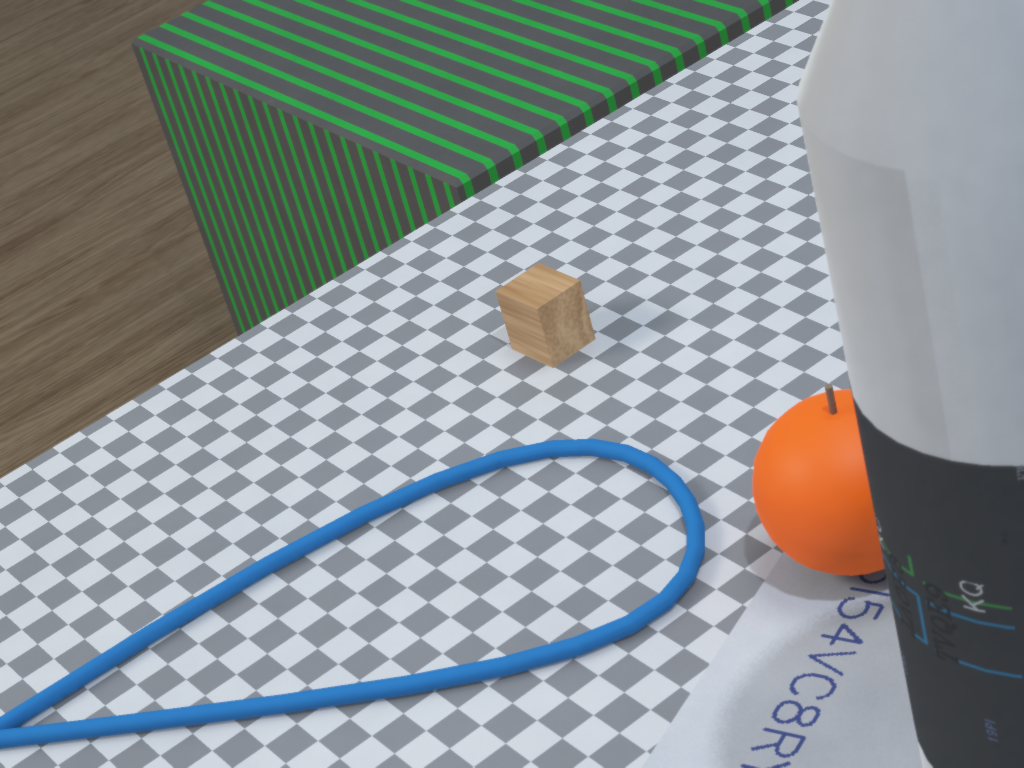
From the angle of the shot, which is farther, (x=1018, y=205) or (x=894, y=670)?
(x=894, y=670)

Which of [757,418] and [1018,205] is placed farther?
[757,418]

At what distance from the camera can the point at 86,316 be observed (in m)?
2.533

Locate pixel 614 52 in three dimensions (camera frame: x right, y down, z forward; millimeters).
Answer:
(82, -265, 1812)

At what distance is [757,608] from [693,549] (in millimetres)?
34

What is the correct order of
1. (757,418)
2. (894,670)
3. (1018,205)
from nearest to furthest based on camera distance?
(1018,205)
(894,670)
(757,418)

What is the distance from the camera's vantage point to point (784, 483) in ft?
2.318

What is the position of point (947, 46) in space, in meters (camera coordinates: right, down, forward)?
(0.089, -0.069, 0.466)

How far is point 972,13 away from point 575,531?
1.163 ft

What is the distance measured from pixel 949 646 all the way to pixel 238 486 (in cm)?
36.9

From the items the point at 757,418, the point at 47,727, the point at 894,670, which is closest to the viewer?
the point at 894,670

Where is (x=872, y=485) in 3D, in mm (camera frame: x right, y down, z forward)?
(88, 25, 556)

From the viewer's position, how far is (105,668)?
0.781 metres

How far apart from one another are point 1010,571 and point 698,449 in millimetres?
285

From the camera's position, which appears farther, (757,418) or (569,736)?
(757,418)

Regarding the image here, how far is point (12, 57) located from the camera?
3205 mm

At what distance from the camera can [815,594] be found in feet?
2.390

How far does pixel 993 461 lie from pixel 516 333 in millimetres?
388

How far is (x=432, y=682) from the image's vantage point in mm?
731

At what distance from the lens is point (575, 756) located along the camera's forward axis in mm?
694

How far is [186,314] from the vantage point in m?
2.483

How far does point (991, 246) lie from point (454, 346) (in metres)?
0.444

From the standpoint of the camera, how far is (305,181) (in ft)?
6.293
